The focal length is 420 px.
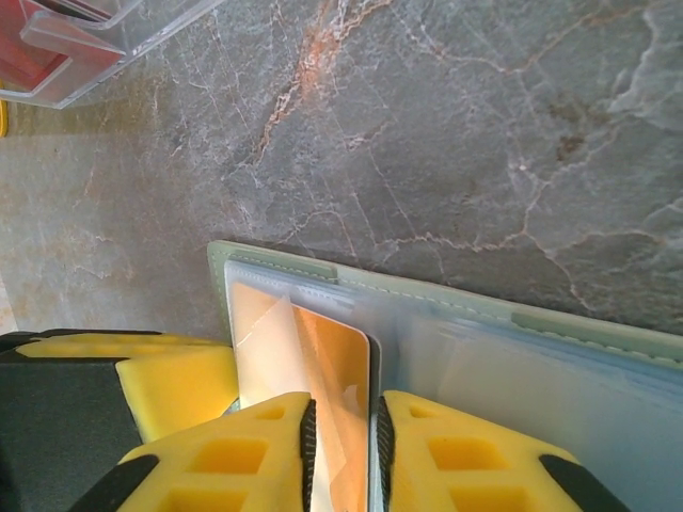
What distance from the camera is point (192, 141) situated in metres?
0.136

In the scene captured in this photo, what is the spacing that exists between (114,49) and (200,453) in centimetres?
14.0

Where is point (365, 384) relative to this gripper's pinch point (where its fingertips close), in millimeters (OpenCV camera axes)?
(5, -2, 11)

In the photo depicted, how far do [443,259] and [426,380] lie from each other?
28mm

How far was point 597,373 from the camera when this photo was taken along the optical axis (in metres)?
0.069

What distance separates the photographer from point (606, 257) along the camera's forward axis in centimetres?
6.5

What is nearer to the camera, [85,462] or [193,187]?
[85,462]

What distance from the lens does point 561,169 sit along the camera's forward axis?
66mm

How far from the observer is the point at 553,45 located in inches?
2.47

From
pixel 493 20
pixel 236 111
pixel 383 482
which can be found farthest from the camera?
pixel 236 111

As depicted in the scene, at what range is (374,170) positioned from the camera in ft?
0.297

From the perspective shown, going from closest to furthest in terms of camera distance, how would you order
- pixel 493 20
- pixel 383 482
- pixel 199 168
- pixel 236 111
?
pixel 493 20
pixel 383 482
pixel 236 111
pixel 199 168

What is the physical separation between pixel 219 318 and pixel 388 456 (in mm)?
91

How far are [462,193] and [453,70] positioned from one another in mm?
22

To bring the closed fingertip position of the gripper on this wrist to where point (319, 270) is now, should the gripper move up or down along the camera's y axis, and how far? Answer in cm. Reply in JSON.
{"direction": "up", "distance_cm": 3.0}

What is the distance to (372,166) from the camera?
3.57 inches

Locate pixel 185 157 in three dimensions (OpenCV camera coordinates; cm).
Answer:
(-5.5, -3.2, 14.2)

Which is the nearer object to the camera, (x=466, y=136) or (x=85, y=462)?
(x=466, y=136)

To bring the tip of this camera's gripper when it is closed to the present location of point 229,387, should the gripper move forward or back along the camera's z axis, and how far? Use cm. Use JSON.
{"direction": "forward", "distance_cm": 4.3}

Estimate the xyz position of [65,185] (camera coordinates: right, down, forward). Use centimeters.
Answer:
(-16.1, -3.9, 23.8)

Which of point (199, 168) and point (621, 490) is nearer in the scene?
point (621, 490)

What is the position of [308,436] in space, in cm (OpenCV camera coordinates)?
(-0.8, 3.9, 8.7)

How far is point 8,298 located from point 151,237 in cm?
44.0

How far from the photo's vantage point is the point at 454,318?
8.6 cm

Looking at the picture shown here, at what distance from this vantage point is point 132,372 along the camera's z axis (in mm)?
112

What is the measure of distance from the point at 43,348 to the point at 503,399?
5.00 inches

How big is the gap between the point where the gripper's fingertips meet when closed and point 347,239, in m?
0.039
